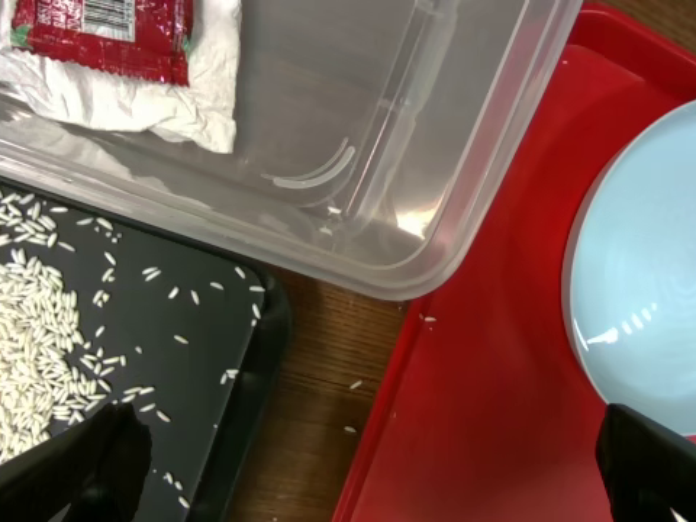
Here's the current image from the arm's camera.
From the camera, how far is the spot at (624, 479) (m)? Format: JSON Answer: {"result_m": 0.083}
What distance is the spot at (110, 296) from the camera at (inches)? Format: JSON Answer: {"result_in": 8.2}
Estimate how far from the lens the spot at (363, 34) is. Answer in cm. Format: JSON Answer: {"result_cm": 20.7}
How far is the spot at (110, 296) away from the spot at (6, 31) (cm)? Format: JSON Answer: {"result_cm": 10.4}
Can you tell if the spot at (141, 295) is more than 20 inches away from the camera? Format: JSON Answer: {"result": false}
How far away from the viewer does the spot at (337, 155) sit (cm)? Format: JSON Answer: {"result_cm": 21.3}
